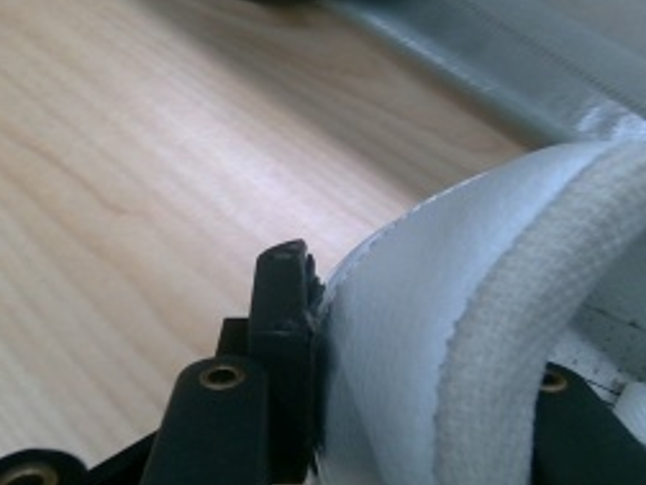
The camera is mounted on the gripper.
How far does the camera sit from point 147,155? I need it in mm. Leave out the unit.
196
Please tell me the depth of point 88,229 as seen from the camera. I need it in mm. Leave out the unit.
188
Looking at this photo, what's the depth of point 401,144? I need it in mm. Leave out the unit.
190
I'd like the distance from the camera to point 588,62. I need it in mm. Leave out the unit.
189
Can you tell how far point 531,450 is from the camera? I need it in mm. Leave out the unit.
64
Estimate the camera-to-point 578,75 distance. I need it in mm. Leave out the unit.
187
